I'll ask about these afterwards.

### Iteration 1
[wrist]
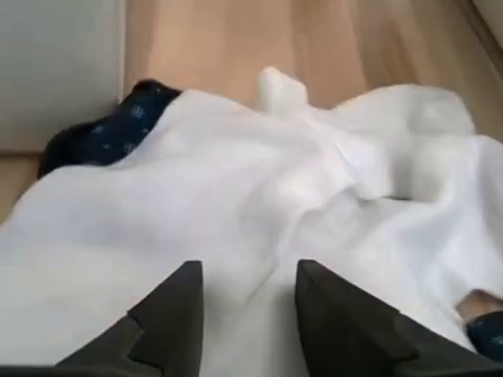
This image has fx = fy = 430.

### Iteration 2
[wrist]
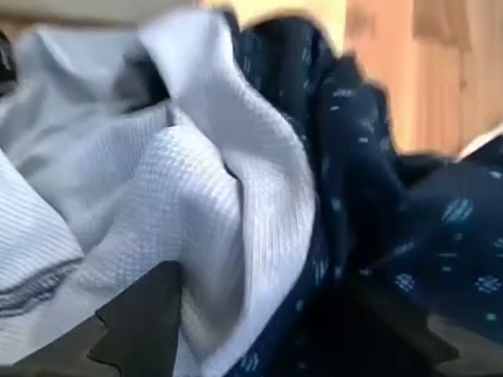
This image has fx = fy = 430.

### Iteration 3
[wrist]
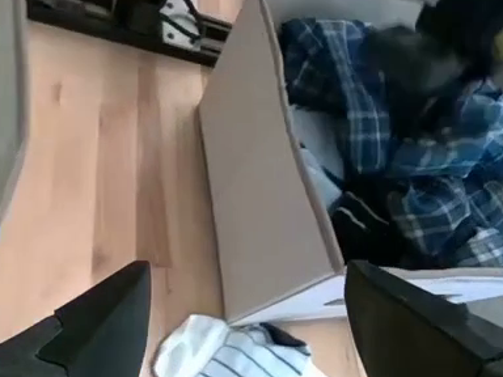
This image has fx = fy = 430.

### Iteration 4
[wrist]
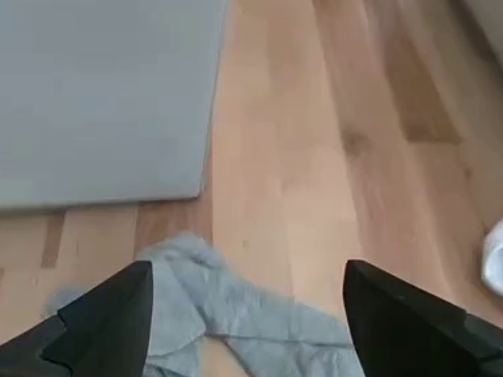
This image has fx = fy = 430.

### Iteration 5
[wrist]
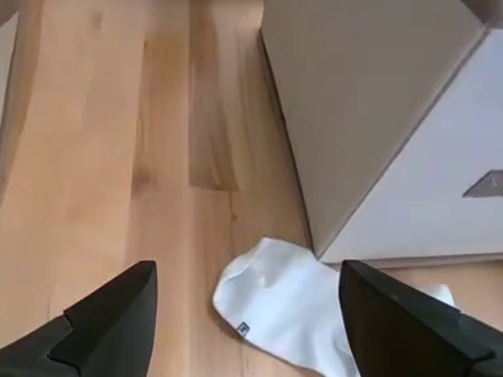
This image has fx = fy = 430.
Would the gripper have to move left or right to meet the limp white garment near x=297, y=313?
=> Right.
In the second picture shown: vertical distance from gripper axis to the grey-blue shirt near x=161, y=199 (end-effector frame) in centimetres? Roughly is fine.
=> 2 centimetres up.
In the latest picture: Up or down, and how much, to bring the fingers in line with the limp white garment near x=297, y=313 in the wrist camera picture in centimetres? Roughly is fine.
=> 11 centimetres down.
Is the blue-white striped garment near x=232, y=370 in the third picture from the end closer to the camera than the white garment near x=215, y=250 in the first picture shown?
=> No.
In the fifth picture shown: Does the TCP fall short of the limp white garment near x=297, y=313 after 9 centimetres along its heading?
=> Yes.
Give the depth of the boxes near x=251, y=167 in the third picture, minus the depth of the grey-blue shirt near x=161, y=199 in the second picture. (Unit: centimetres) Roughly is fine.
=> 27 centimetres.
